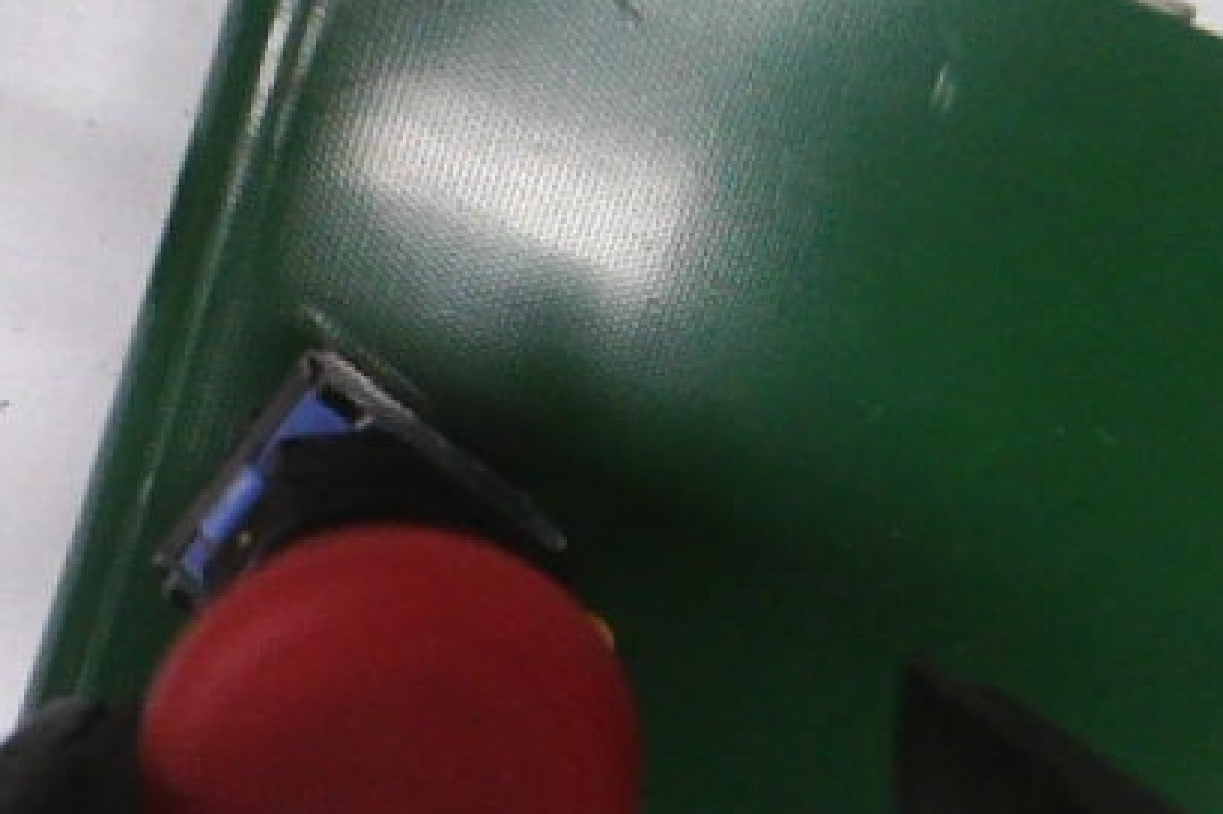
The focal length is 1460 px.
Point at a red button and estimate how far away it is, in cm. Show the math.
Pixel: (389, 734)
Edges: (147, 769), (639, 769)
Size in pixels = 639 − 147 = 492 px
Real size ≈ 4.1 cm
Depth = focal length × real size / size in pixels = 1460 × 4.1 / 492 = 12.2 cm
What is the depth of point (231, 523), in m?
0.171
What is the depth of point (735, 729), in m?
0.198
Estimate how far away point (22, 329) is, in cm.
23.8
